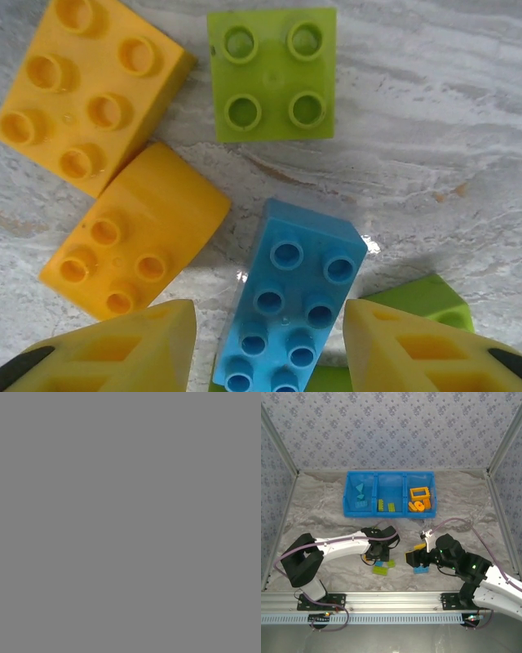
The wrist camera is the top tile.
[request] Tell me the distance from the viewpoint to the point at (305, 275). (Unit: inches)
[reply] That's 3.8 inches.
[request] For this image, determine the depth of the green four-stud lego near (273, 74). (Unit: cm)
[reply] It's about 8.1 centimetres away.
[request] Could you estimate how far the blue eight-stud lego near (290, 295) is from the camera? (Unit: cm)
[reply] 9.8 centimetres.
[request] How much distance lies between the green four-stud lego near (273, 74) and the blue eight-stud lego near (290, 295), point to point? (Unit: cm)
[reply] 6.4 centimetres or so.
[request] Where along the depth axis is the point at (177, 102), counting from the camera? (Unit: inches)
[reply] 3.9 inches.
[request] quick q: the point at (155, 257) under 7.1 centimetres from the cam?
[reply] No
